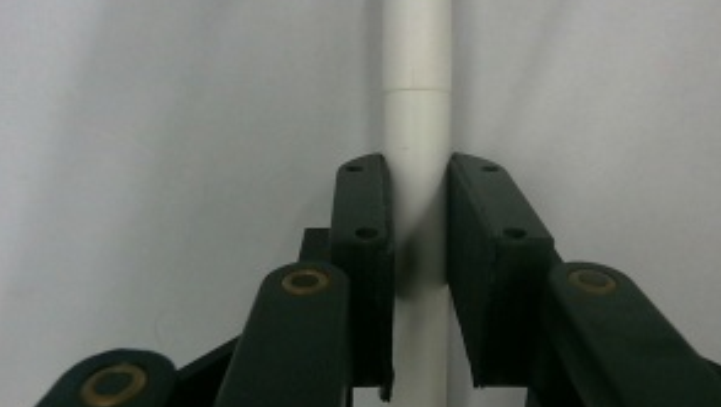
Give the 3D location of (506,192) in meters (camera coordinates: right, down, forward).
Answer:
(0.024, -0.002, 0.086)

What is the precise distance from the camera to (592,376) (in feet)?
0.193

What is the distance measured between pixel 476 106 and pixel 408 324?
4.6cm

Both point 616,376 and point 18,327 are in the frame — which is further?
point 18,327

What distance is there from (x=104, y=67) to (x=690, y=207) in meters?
0.125

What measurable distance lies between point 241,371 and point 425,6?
6.5 centimetres

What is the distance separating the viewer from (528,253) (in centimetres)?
7.4

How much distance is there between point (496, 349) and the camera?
7.9cm

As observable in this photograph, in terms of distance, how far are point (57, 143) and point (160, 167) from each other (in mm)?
24

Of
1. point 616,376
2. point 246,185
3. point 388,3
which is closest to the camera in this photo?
point 616,376

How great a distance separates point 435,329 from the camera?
0.097 m

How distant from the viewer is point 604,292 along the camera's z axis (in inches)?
2.76

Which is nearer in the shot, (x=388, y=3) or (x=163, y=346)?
(x=388, y=3)

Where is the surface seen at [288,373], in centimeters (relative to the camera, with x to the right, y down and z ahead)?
(-0.8, 1.9, 5.8)

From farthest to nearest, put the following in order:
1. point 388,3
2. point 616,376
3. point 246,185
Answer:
point 246,185, point 388,3, point 616,376

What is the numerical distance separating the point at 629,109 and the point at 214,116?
0.085 meters

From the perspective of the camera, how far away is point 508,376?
0.081 m

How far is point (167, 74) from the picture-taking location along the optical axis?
0.115 meters

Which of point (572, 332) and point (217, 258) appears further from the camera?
point (217, 258)

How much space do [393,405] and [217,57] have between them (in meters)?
0.079

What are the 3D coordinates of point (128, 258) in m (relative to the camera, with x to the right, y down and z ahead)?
(-0.051, 0.012, 0.119)

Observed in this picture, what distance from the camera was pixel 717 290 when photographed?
0.342 ft

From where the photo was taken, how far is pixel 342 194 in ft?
0.288
